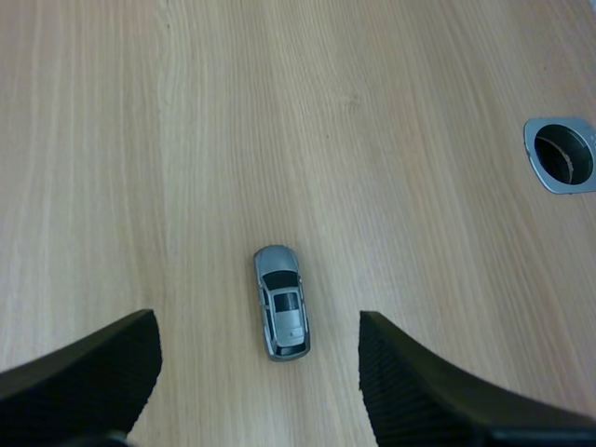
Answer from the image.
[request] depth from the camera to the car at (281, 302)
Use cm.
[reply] Maybe 20.5 centimetres.
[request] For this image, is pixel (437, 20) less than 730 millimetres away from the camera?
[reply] yes
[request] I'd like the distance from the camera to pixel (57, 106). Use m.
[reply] Around 0.236 metres.
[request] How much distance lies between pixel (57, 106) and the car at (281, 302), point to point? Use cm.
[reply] 19.6 centimetres or so.
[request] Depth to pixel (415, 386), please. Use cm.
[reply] The camera is 7.3 centimetres from pixel (415, 386).
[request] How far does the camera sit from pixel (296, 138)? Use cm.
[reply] 26.0 centimetres or so.
